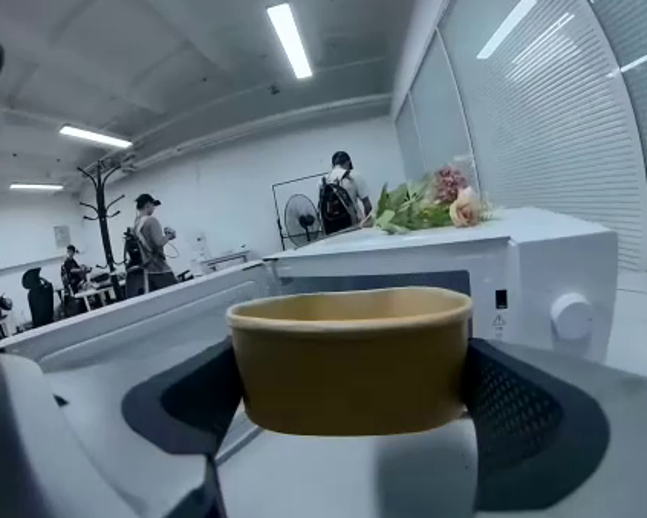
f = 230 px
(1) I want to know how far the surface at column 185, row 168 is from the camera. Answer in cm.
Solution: 442.5 cm
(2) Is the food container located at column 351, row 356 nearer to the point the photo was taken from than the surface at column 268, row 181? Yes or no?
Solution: yes
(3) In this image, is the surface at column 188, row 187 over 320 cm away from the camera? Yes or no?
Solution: yes
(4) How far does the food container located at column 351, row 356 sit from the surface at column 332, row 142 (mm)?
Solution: 4406 mm
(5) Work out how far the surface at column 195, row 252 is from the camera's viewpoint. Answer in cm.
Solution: 458.0 cm
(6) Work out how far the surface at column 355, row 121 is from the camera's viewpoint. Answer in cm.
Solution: 376.7 cm
